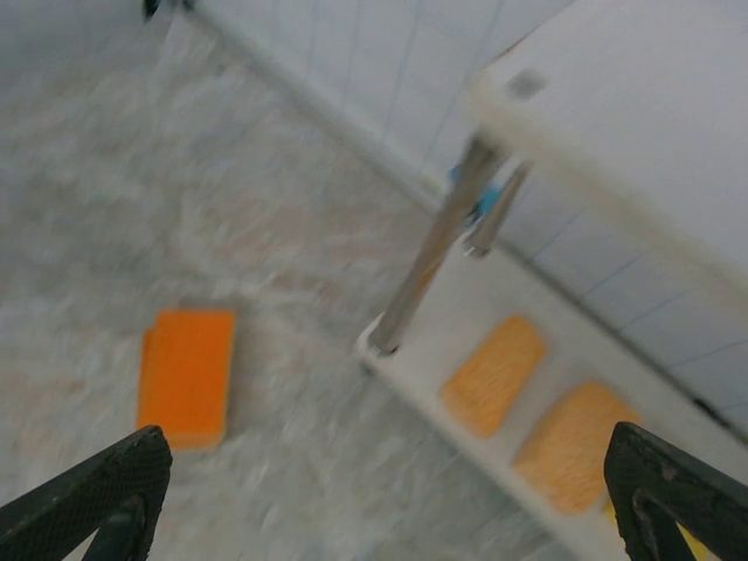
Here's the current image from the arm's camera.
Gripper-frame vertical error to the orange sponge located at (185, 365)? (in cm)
17.1 cm down.
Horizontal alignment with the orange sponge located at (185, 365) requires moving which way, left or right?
Left.
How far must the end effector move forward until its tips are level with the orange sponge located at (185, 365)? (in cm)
25.8 cm.
